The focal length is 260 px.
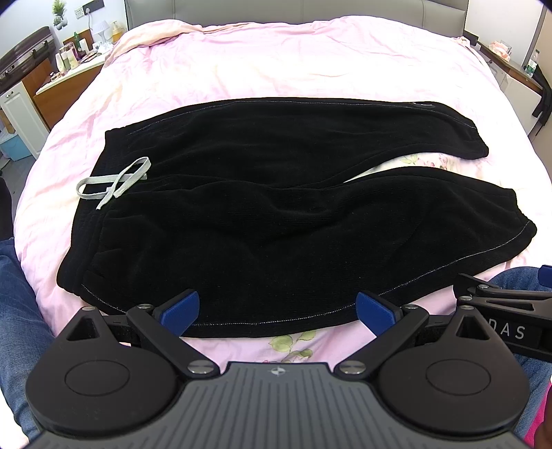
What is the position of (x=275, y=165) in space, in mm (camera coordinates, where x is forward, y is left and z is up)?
(428, 2, 109)

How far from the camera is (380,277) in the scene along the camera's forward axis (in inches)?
12.90

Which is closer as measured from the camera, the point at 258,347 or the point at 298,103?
the point at 258,347

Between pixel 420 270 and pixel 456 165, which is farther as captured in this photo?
pixel 456 165

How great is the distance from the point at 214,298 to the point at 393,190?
1.003ft

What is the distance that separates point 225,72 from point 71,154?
1.487 ft

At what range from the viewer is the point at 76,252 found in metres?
0.316

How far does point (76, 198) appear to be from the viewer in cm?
39.8

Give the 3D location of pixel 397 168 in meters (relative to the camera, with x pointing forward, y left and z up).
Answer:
(0.394, -0.206, 0.104)

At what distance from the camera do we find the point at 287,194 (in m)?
0.381

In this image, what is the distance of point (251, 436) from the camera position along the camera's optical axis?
3.9 cm

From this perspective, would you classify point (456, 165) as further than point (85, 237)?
Yes

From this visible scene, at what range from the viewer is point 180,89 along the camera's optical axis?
21.99 inches

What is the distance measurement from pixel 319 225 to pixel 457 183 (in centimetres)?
28.9

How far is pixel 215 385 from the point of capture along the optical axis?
2.10 inches

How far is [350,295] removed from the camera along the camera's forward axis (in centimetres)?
31.8

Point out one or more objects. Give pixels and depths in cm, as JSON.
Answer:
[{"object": "black pants", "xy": [276, 214], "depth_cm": 36.0}, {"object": "pink bed", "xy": [276, 69], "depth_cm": 60.3}]

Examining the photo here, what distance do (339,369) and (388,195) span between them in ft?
1.165
